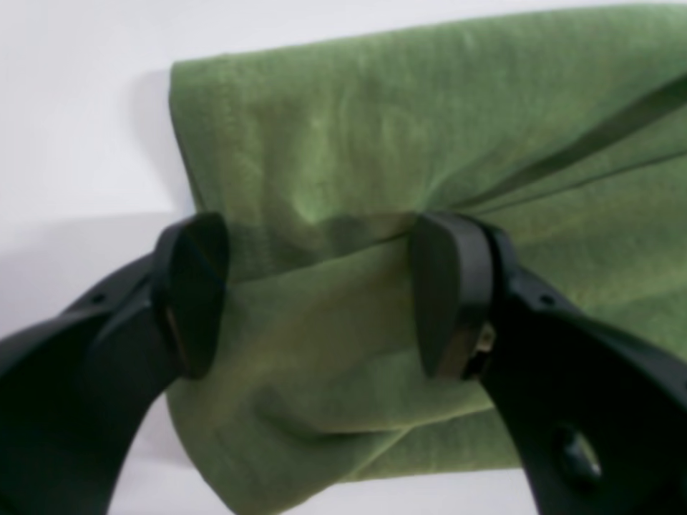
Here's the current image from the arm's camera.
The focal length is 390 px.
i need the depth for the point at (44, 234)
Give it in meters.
0.135
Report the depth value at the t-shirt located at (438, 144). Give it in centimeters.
10.4
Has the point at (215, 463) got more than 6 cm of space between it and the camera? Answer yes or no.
Yes.
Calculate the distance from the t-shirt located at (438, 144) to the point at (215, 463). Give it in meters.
0.114
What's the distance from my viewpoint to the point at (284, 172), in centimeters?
10.6
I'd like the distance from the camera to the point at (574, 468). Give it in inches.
2.7
